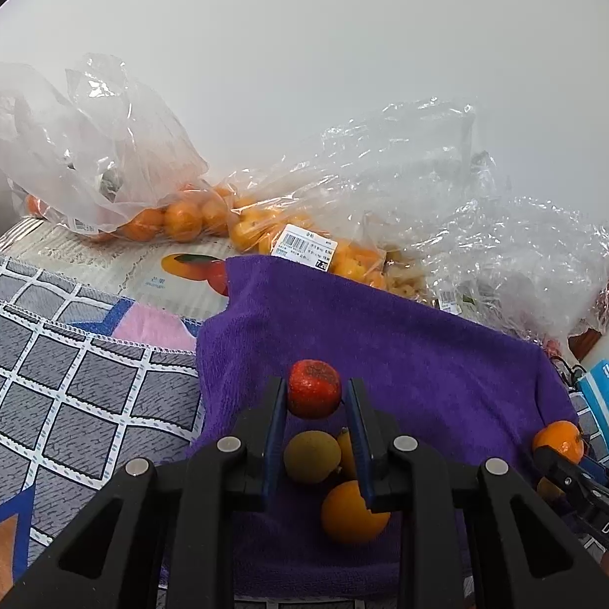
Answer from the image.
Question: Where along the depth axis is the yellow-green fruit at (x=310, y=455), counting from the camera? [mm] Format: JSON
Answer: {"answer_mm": 129}

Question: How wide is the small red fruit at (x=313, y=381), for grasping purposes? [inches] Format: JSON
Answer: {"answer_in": 0.8}

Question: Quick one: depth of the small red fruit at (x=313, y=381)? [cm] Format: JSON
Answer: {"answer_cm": 11.1}

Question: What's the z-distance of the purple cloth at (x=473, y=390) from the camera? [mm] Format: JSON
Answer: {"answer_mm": 242}

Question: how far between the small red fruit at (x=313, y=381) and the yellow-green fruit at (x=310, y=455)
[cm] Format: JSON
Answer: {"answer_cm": 4.5}

